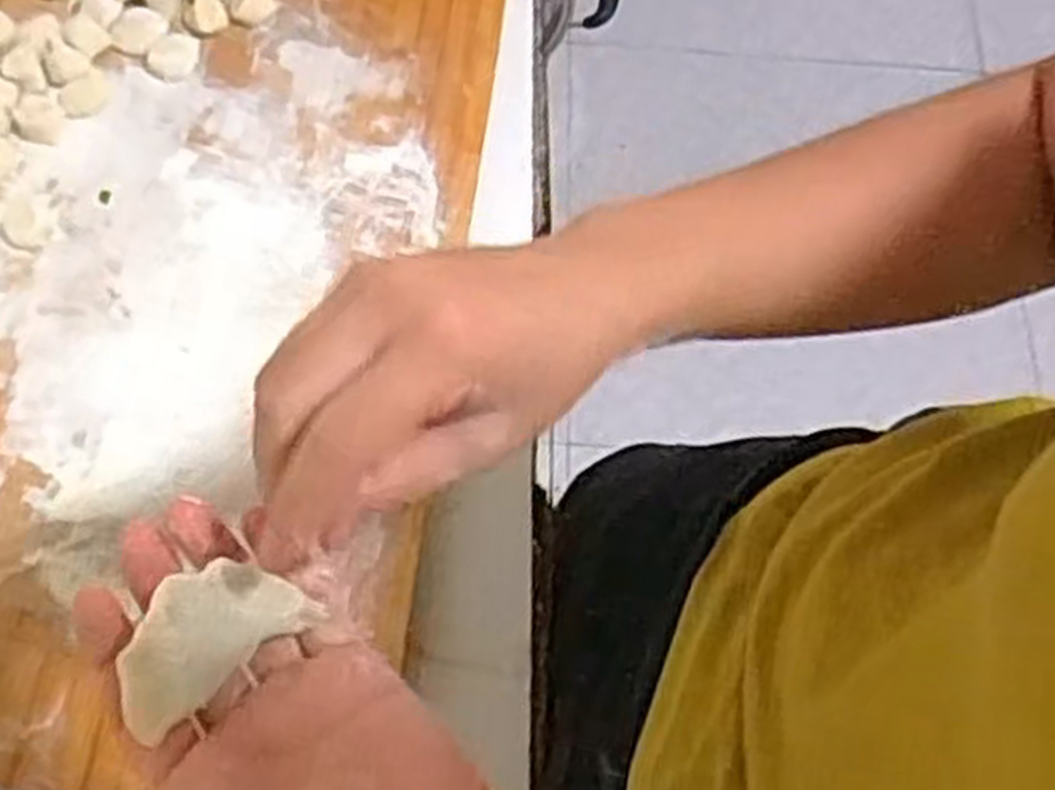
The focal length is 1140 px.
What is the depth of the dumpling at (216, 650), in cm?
33.4
